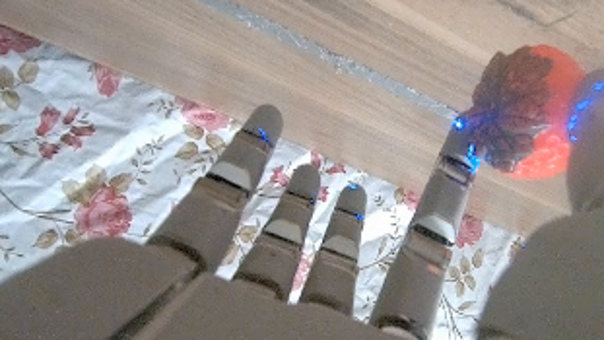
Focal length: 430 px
The surface at (146, 18) lies at roughly 34.9 cm from the camera.
The surface at (500, 49) appears at a camera distance of 21.6 cm.
Seen from the camera, the surface at (309, 68) lies at a depth of 32.4 cm.
The segment joining the surface at (146, 148) and the surface at (169, 43) has a length of 17.4 cm.
The surface at (146, 148) has a depth from the camera of 52.1 cm.
